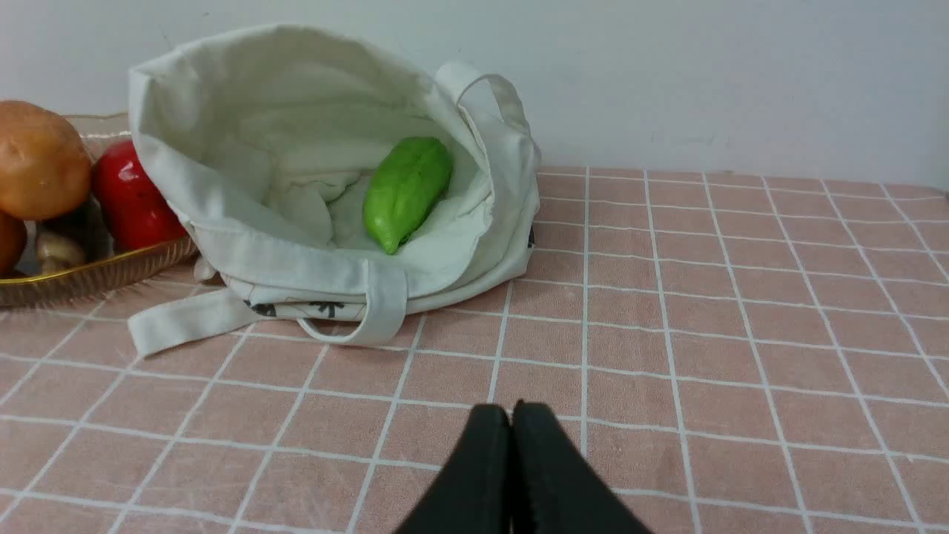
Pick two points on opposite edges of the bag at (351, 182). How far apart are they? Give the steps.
True span: about 21.3 cm
Endpoints: (163, 193), (536, 173)
Span in pixels = sqrt((536 - 163)^2 + (193 - 173)^2) = 374 px
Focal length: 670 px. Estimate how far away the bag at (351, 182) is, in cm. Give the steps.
Depth = focal length * true span / span in pixels = 670 * 21.3 / 374 = 38.2 cm
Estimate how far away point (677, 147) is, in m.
0.558
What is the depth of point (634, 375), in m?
0.361
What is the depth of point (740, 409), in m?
0.342
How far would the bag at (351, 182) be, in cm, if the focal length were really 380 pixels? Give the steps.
Depth = focal length * true span / span in pixels = 380 * 21.3 / 374 = 21.6 cm
